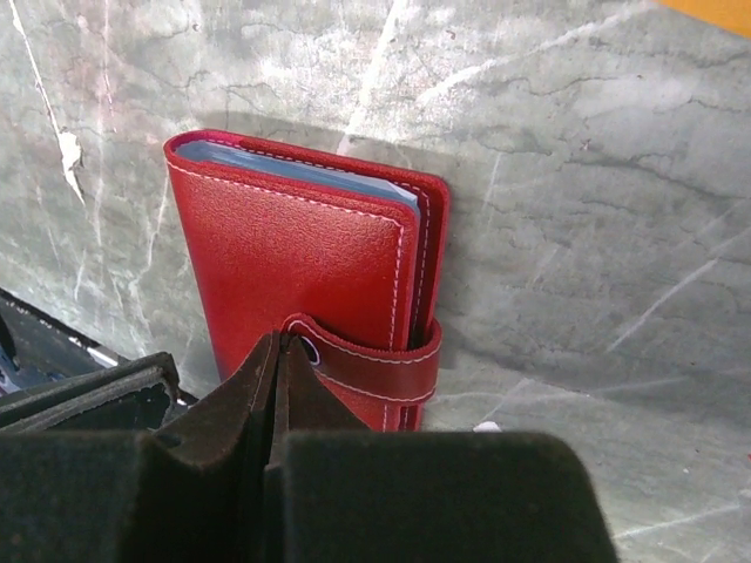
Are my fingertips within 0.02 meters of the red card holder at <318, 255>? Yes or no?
No.

